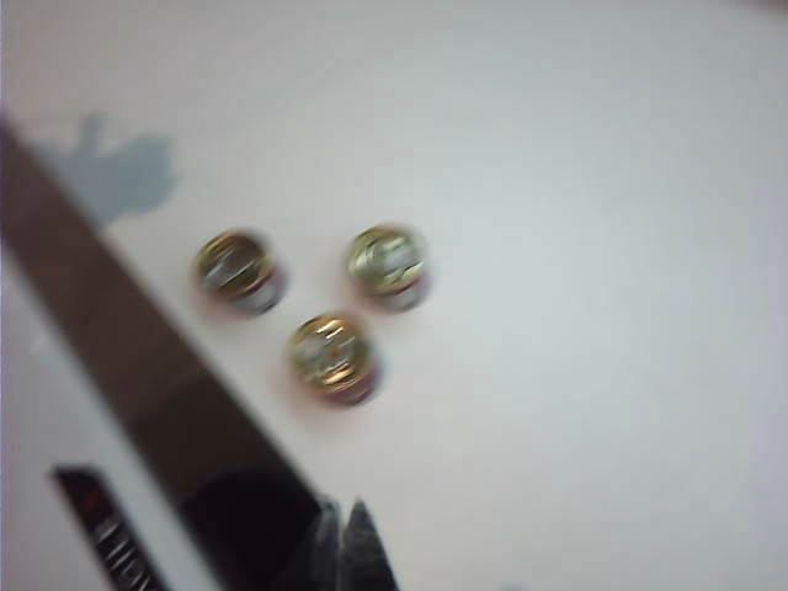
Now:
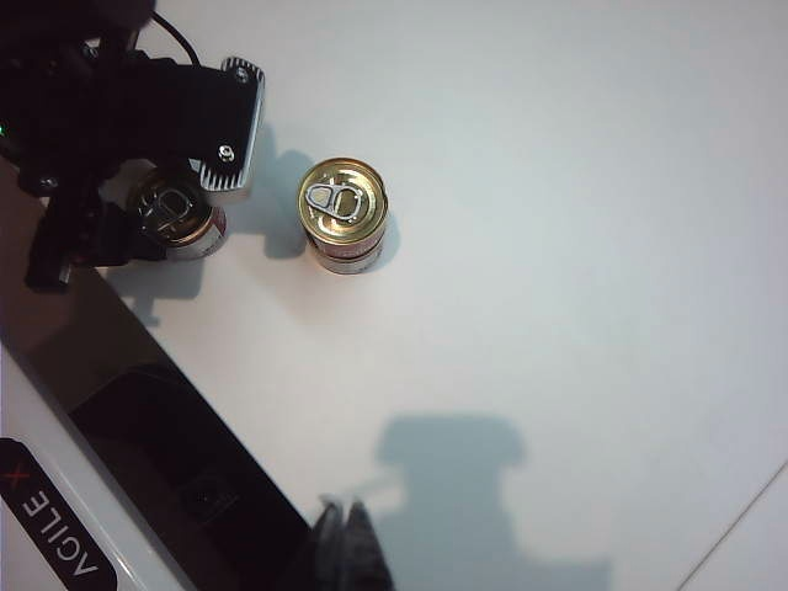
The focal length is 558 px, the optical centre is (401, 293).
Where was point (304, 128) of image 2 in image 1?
[360, 194]
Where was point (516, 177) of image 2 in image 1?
[562, 217]
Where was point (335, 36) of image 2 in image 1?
[387, 120]
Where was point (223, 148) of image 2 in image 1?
moved
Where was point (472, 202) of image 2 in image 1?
[519, 242]
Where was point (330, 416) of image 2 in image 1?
[383, 451]
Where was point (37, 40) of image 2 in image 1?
moved
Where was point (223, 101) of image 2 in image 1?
moved
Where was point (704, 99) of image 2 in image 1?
[750, 133]
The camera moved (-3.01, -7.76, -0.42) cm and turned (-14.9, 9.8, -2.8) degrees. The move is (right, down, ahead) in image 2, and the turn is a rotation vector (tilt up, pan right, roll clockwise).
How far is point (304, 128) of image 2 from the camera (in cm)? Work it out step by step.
In image 1: (360, 194)
Lens distortion: small
Without the rotation = (360, 194) rotated by (14.9, -9.8, 2.8) degrees = (263, 23)
Parallax in y = 23 - 128 = -105 px
Pixels from centre = 23 - 293 = -270 px
Depth = (focal length × move down - pixels from centre × move ahead) / parallax = (558 × (-7.76) - (-270) × (-0.42)) / (-105) = (-4330.08 - 113.4) / (-105) = -4443.48 / (-105) = 42.3 cm
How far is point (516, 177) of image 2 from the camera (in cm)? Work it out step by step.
In image 1: (562, 217)
Lens distortion: small
Without the rotation = (562, 217) rotated by (14.9, -9.8, 2.8) degrees = (477, 72)
Parallax in y = 72 - 177 = -105 px
Pixels from centre = 72 - 293 = -221 px
Depth = (focal length × move down - pixels from centre × move ahead) / parallax = (558 × (-7.76) - (-221) × (-0.42)) / (-105) = (-4330.08 - 92.82) / (-105) = -4422.9 / (-105) = 42.1 cm
